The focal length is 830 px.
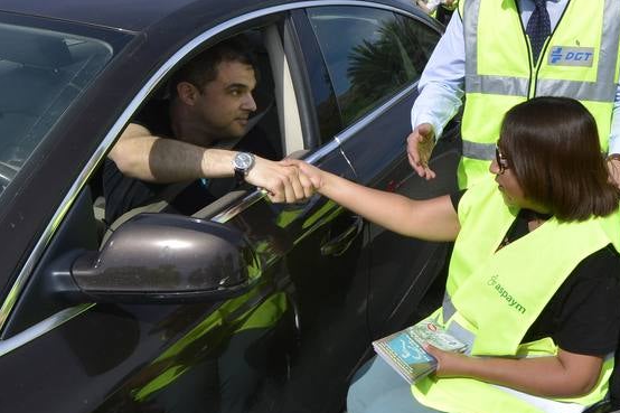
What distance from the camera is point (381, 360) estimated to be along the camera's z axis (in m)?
2.15

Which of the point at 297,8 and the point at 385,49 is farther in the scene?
the point at 385,49

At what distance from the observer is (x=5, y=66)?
6.78 ft

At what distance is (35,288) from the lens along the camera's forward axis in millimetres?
1581

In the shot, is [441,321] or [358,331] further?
[358,331]

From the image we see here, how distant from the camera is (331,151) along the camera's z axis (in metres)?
2.56

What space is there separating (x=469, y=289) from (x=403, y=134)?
107cm

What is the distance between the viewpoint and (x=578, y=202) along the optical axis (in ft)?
6.15

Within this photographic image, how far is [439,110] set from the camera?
8.88 feet

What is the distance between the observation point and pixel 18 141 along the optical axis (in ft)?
6.05

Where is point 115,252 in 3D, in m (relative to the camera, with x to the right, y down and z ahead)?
(-0.34, 0.08, 1.58)

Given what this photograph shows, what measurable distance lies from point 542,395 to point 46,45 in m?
1.42

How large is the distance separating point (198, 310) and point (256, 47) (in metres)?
0.95

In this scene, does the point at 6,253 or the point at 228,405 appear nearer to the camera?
the point at 6,253

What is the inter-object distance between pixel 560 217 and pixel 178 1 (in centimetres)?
112

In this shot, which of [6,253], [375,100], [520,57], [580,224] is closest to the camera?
[6,253]

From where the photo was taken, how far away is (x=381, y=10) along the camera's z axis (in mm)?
3295

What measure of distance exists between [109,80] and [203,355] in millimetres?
622

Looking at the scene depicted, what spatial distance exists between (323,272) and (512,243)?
56 cm

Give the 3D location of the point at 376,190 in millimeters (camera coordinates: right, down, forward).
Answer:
(197, -47, 2410)

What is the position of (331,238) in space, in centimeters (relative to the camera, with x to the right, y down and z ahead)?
(7, 9, 235)

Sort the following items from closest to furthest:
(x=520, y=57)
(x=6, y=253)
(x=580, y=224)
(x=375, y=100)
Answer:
(x=6, y=253), (x=580, y=224), (x=520, y=57), (x=375, y=100)

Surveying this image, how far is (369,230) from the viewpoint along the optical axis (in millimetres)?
2567
